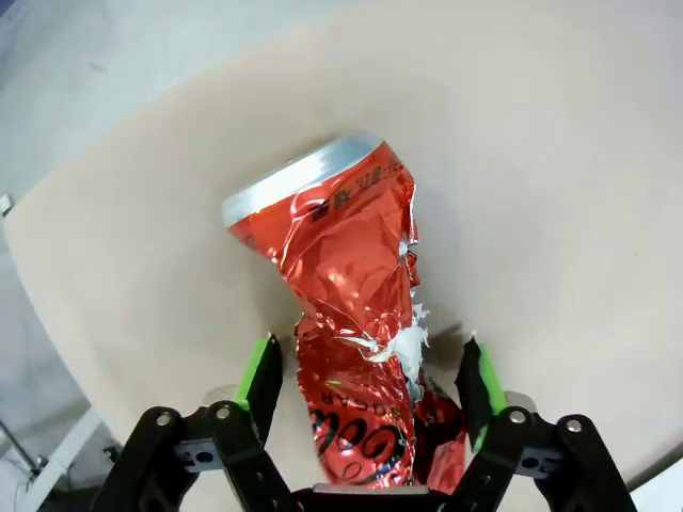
From the camera's viewpoint, the closer of the worktop at (555, 160) and the spot at (205, 483) is the worktop at (555, 160).
The spot at (329, 208) and the spot at (635, 90) differ in depth, and the closer of them is the spot at (329, 208).
The distance from the spot at (79, 230) to the worktop at (555, 160) is 19.1 centimeters.
The distance between the lens and the spot at (79, 230) is 12.6 centimeters.
Measured from the camera, the spot at (177, 174) is 12.5 centimeters away.
The estimated distance from the spot at (365, 235) to the spot at (329, 208) is 1.3 centimeters.
